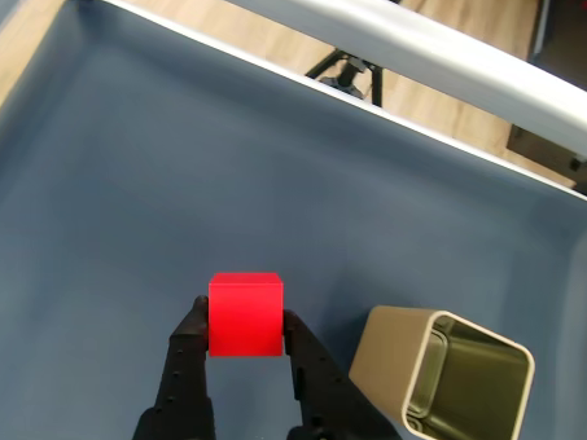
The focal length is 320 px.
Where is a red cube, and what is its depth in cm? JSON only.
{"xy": [244, 300], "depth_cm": 13.9}
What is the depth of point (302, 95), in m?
0.32
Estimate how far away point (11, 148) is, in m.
0.29
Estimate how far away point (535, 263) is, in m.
0.32
